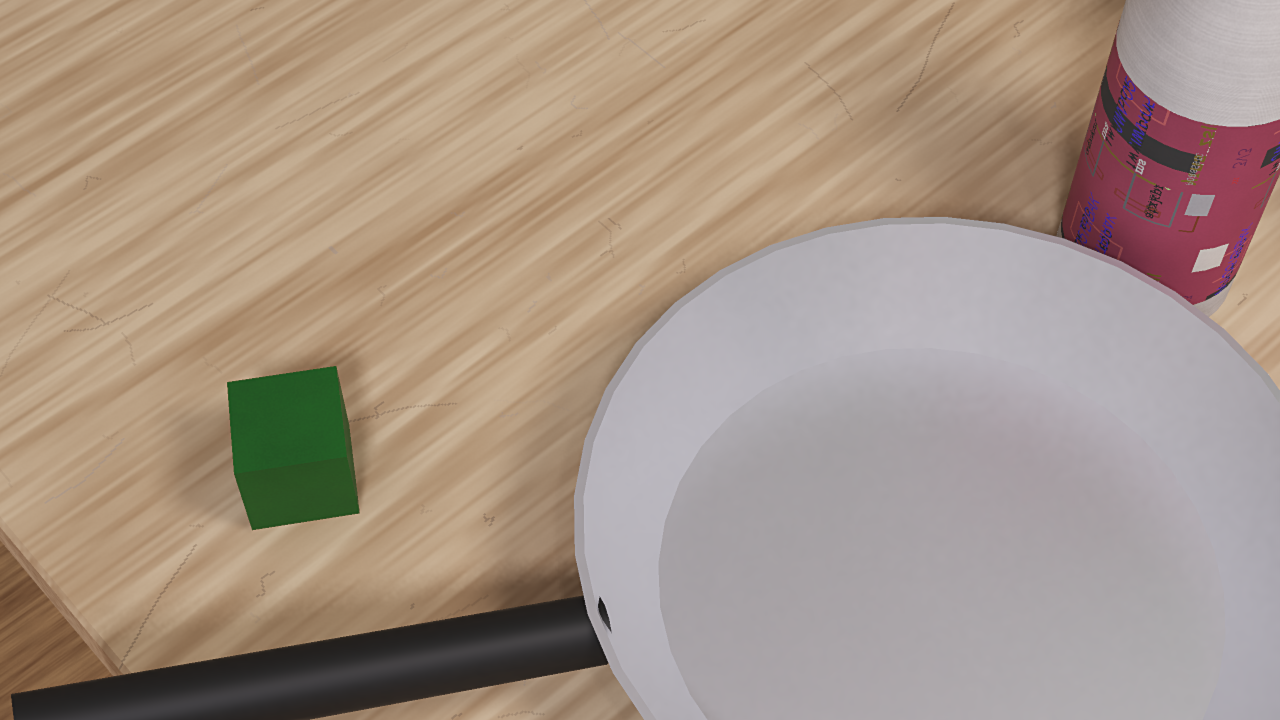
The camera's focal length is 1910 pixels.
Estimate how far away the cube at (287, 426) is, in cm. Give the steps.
Physical span ~ 5.0 cm
Edge pixels: (280, 374), (302, 521)
Apparent span = sqrt((302 - 280)**2 + (521 - 374)**2) = 149 px
Depth = focal length * physical span / apparent span = 1910 * 5.0 / 149 = 64.1 cm
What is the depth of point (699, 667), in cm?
61.1
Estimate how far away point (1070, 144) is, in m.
0.744
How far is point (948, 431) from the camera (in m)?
0.663
